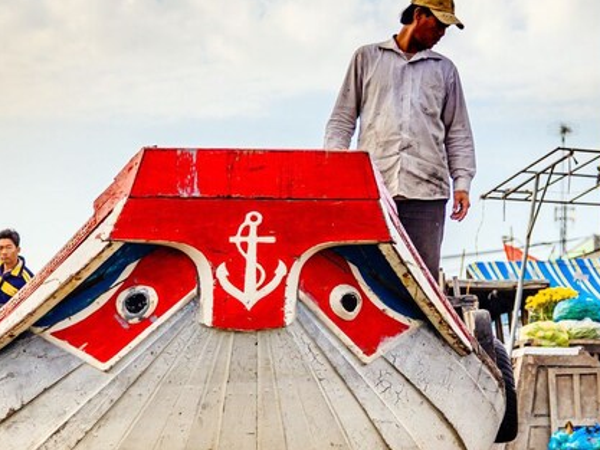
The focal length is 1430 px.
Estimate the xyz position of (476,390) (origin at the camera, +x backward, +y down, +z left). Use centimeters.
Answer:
(-592, 69, -74)

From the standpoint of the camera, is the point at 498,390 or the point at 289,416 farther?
the point at 498,390

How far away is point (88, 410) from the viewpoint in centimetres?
517

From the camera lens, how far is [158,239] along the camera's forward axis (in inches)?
197

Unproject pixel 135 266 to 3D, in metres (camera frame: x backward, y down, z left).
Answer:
(-5.15, 0.15, 0.58)

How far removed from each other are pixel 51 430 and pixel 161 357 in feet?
1.62

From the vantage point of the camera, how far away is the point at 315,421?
5.24 metres

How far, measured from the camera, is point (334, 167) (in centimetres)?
516

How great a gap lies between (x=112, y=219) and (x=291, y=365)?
2.68 feet

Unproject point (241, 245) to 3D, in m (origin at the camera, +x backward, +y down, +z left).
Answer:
(-5.01, 0.07, 0.20)

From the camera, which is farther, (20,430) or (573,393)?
(573,393)

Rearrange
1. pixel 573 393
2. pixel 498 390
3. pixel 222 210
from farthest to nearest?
pixel 573 393 > pixel 498 390 > pixel 222 210

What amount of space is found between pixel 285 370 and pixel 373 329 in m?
0.41

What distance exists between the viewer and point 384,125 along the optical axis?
21.4 ft

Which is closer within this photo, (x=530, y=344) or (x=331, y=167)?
(x=331, y=167)

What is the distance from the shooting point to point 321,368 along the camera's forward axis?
5.21m

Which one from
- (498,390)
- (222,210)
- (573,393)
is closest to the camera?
(222,210)

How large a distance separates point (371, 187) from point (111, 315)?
104 centimetres

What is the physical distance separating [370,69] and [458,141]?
53 cm

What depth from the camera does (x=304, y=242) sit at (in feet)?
16.6

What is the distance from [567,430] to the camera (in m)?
9.46

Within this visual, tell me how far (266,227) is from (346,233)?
30cm

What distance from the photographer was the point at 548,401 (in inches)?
379
